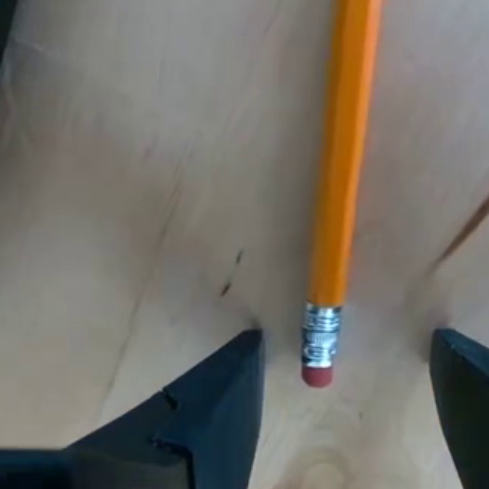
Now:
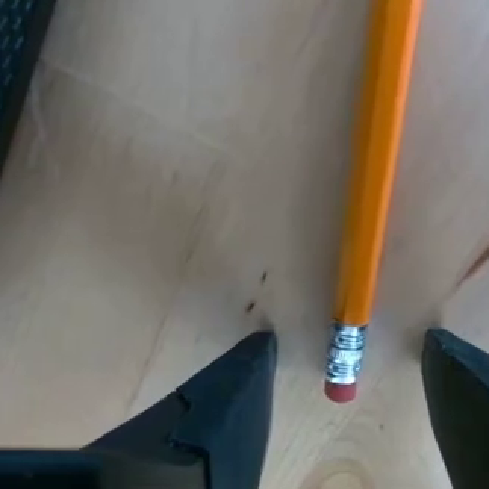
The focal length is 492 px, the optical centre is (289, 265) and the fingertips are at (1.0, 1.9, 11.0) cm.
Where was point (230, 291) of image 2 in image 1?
[205, 273]
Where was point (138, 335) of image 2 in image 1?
[113, 319]
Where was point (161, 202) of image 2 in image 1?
[134, 180]
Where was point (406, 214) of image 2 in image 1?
[380, 192]
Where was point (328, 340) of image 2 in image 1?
[303, 323]
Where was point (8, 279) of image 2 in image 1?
out of view
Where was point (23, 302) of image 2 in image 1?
out of view
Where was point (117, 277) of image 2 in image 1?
[91, 259]
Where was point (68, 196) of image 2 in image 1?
[42, 175]
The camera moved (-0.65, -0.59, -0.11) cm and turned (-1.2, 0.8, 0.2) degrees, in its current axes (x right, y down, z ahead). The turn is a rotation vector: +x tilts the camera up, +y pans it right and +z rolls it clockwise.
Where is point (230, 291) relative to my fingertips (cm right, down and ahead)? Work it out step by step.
In image 1: (205, 273)
Lens distortion: small
With the camera's turn undone = (205, 273) rotated by (1.2, -0.8, -0.2) degrees = (198, 263)
Disparity in x = 198 - 230 = -32 px
Pixels from centre = 198 - 289 = -91 px
Depth = (focal length * move right - pixels from centre * move ahead) / disparity = (492 * (-0.65) - (-91) * (-0.11)) / (-32) = (-319.8 - 10.01) / (-32) = -329.81 / (-32) = 10.3 cm
Right of the camera = (x - centre x) * depth / focal length = (230 - 289) * 10.3 / 492 = -1.2 cm
Down from the camera = (y - centre y) * depth / focal length = (291 - 265) * 10.3 / 492 = 0.5 cm
From the fingertips = (right, down, depth) - fingertips = (-1.2, 0.5, 10.3) - (1.0, 1.9, 11.0) = (-2.2, -1.4, -0.7) cm
Between the fingers? maybe
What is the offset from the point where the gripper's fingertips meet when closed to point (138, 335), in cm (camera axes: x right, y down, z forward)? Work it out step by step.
In image 1: (113, 319)
Lens distortion: small
With the camera's turn undone = (113, 319) rotated by (1.2, -0.8, -0.2) degrees = (106, 309)
Disparity in x = 106 - 138 = -32 px
Pixels from centre = 106 - 289 = -183 px
Depth = (focal length * move right - pixels from centre * move ahead) / disparity = (492 * (-0.65) - (-183) * (-0.11)) / (-32) = (-319.8 - 20.13) / (-32) = -339.93 / (-32) = 10.6 cm
Right of the camera = (x - centre x) * depth / focal length = (138 - 289) * 10.6 / 492 = -3.3 cm
Down from the camera = (y - centre y) * depth / focal length = (335 - 265) * 10.6 / 492 = 1.5 cm
From the fingertips = (right, down, depth) - fingertips = (-3.3, 1.5, 10.6) - (1.0, 1.9, 11.0) = (-4.3, -0.4, -0.4) cm
Between the fingers? maybe
